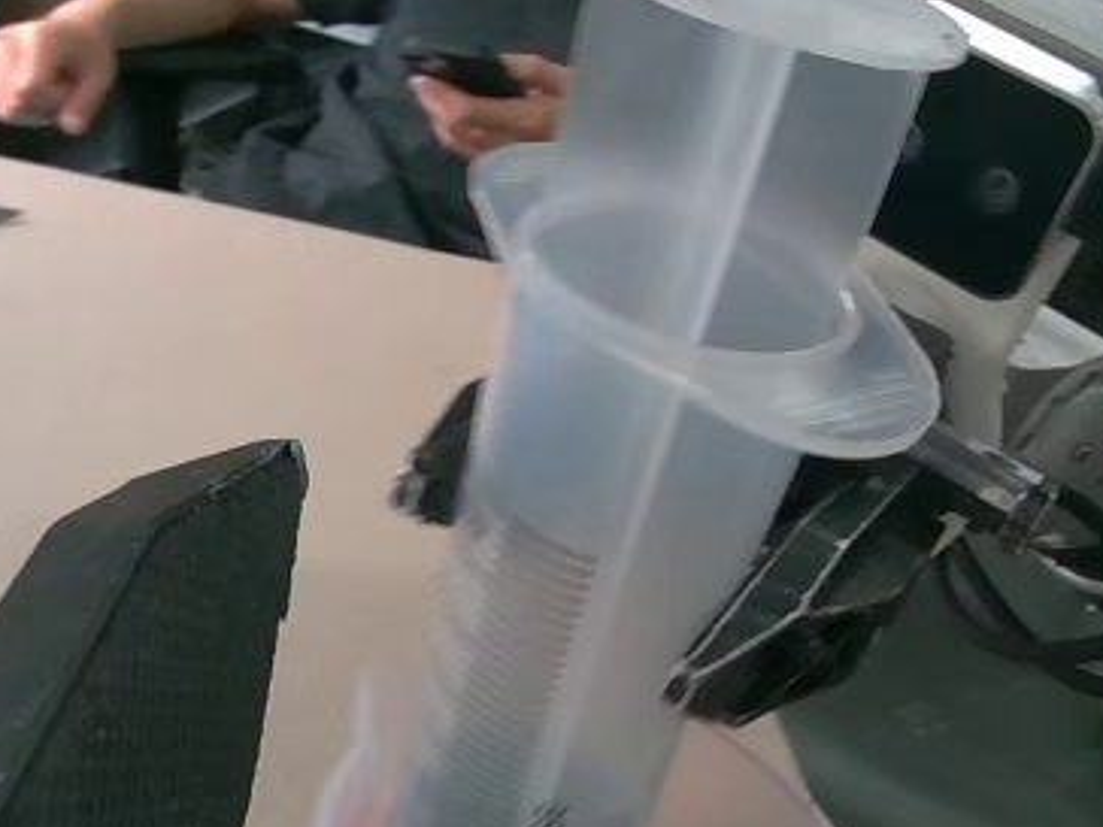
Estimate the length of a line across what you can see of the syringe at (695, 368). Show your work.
Physical size: about 4.8 cm
Edges: (510, 340), (935, 404)
Size in the image = sqrt((935 - 510)^2 + (404 - 340)^2) = 430 px
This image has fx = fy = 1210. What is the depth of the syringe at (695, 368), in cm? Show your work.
Distance = focal length * physical size / size in the image = 1210 * 4.8 / 430 = 13.5 cm
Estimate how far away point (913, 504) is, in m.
0.178
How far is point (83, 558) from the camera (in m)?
0.073
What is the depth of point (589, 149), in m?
0.126
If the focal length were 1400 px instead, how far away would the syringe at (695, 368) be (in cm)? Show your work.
Distance = focal length * physical size / size in the image = 1400 * 4.8 / 430 = 15.6 cm
